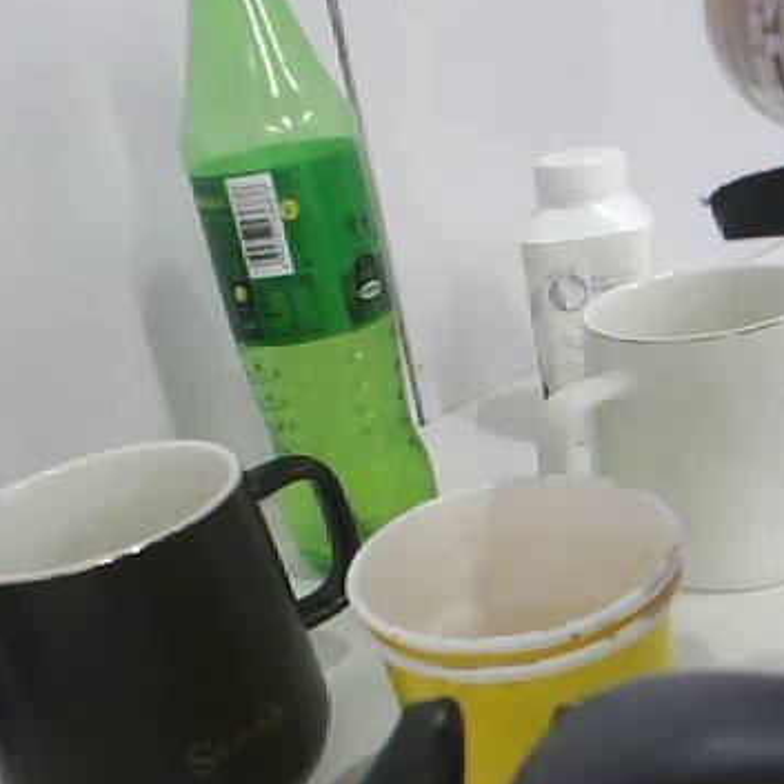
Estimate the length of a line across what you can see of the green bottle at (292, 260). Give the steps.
True size ≈ 5.8 cm
Endpoints: (219, 277), (381, 240)
Apparent size = √((381 - 219)² + (277 - 240)²) = 166 px
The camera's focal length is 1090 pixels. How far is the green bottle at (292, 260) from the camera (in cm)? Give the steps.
Depth = focal length · true size / apparent size = 1090 · 5.8 / 166 = 38.1 cm
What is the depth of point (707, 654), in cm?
33.1
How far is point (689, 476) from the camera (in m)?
0.349
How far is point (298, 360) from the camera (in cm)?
38.4
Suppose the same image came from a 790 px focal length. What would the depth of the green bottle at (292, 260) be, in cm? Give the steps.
Depth = focal length · true size / apparent size = 790 · 5.8 / 166 = 27.6 cm
